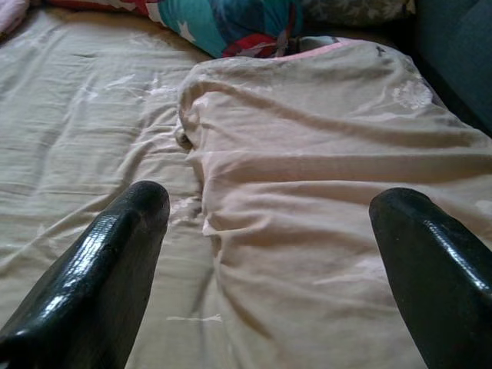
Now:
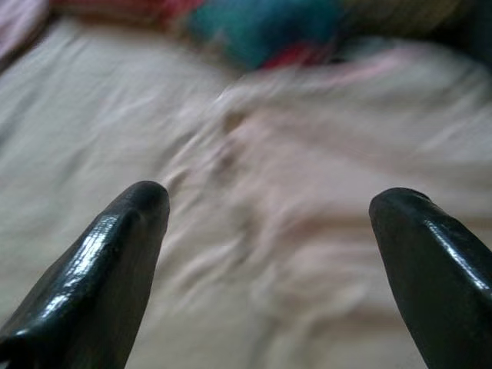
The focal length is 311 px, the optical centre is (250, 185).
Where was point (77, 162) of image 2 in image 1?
[60, 130]
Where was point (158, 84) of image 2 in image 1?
[137, 65]
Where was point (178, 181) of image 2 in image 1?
[151, 146]
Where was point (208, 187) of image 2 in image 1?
[177, 151]
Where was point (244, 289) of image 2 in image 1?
[200, 230]
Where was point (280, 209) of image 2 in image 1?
[225, 156]
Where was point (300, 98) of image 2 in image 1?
[255, 71]
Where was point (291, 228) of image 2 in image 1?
[232, 170]
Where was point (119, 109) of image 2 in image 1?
[100, 86]
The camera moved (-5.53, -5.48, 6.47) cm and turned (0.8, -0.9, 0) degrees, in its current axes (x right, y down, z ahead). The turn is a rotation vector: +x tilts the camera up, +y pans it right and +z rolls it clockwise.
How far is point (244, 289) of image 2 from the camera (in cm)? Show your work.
Match in image 1: (200, 230)
Lens distortion: small
With the camera's turn undone = (200, 230) rotated by (-0.8, 0.9, 0) degrees = (205, 234)
Disparity in y = 234 - 289 = -55 px
Pixels from centre = 234 - 185 = 49 px
Depth = (focal length * move down - pixels from centre * move ahead) / disparity = (311 * (-5.48) - 49 * 6.47) / (-55) = (-1704.28 - 317.03) / (-55) = -2021.31 / (-55) = 36.8 cm
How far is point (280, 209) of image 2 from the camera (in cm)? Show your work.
Match in image 1: (225, 156)
Lens distortion: small
With the camera's turn undone = (225, 156) rotated by (-0.8, 0.9, 0) degrees = (230, 160)
Disparity in x = 230 - 280 = -50 px
Pixels from centre = 230 - 250 = -20 px
Depth = (focal length * move right - pixels from centre * move ahead) / disparity = (311 * (-5.53) - (-20) * 6.47) / (-50) = (-1719.83 - (-129.4)) / (-50) = -1590.43 / (-50) = 31.8 cm
